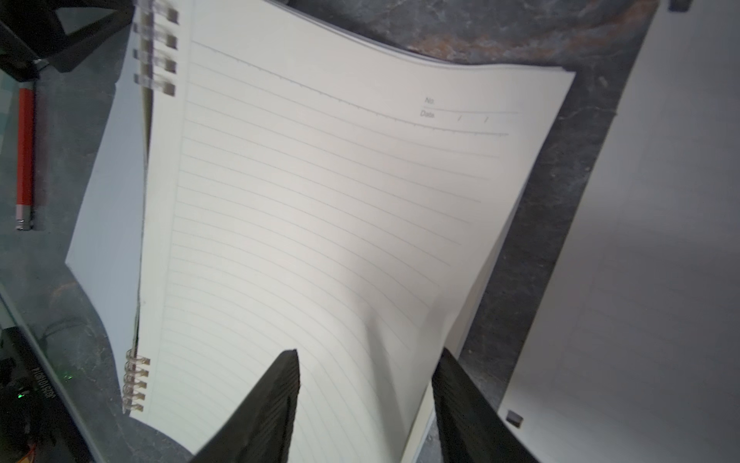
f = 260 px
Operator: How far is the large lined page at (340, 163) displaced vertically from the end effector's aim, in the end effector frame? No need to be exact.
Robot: 56 millimeters up in the wrist view.
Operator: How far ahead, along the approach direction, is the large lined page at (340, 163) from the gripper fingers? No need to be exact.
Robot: Looks like 63 millimeters.
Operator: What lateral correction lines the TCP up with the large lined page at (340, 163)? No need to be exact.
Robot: Probably 13 millimeters left.
